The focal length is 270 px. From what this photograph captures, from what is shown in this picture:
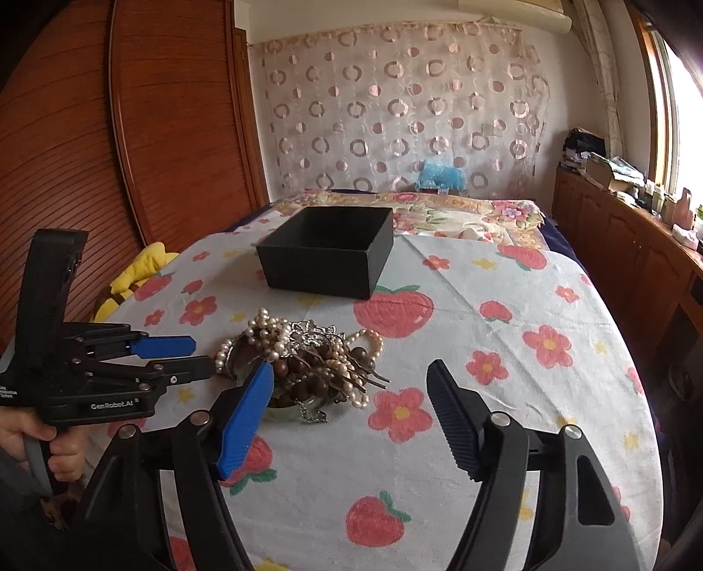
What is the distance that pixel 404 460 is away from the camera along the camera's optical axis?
0.475 ft

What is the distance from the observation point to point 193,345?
20.5 cm

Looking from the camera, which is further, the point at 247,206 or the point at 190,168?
the point at 247,206

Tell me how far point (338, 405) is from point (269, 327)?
0.272 feet

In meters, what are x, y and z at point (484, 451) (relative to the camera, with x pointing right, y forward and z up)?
(0.039, 0.062, -0.045)

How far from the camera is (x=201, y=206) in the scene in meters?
1.004

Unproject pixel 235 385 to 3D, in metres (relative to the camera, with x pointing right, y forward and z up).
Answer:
(-0.095, 0.201, -0.074)

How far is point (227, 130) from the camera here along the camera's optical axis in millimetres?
1036

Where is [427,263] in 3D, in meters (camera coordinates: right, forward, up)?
(0.096, 0.326, 0.041)

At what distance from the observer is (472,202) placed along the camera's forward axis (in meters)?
1.234

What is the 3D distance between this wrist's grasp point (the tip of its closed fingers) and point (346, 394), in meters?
0.045

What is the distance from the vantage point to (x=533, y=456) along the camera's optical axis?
5.5cm

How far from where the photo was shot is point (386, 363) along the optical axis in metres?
0.211

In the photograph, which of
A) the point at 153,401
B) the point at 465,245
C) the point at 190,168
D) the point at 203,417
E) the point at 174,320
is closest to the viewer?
the point at 203,417

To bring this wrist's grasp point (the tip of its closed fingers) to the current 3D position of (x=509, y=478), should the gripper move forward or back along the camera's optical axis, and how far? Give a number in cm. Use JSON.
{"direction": "back", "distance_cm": 8.3}

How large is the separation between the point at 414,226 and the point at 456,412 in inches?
42.93

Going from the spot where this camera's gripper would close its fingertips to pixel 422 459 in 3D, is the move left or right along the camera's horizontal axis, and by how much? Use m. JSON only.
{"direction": "right", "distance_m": 0.044}

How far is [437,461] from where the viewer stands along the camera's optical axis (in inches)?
5.52

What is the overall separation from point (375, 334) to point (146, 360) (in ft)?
0.801

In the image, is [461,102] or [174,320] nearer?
[174,320]

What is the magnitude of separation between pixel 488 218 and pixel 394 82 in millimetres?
1301

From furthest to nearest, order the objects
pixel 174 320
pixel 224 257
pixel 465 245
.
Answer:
pixel 224 257, pixel 465 245, pixel 174 320

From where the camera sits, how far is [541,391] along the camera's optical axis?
0.164m

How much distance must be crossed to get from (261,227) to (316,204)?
381mm

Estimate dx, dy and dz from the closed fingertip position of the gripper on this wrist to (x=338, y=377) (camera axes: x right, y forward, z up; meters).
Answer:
(-0.009, 0.044, -0.017)

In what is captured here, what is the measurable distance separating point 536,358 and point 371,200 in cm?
132.2
